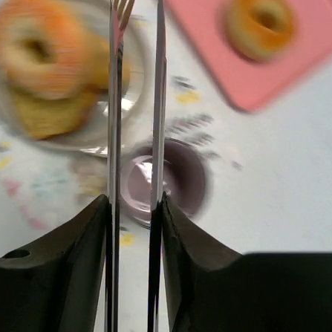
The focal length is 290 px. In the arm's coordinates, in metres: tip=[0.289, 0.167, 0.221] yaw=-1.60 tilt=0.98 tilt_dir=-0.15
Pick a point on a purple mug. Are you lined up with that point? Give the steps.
Purple mug: pixel (166, 180)
Where the gripper would land if lowered straight down: (113, 196)
Offset right in the picture: about 0.061 m
Offset up in the picture: about 0.020 m
Picture right, in the arm's axes = (cos(yaw), sin(yaw)) = (cos(-1.60), sin(-1.60)) = (-0.029, -1.000)
Picture up, in the arm's axes = (-sin(yaw), cos(yaw)) = (1.000, -0.029)
Move = offset right * picture right + offset up * picture up = 0.061 * (-0.029, -1.000) + 0.020 * (1.000, -0.029) = (0.018, -0.062) m
New position = tip + move = (0.289, 0.167) + (0.018, -0.062) = (0.307, 0.105) m
Length of the move = sqrt(0.018^2 + (-0.062)^2) = 0.065 m
Lined up (within 0.02 m)? 0.065 >= 0.02, so no
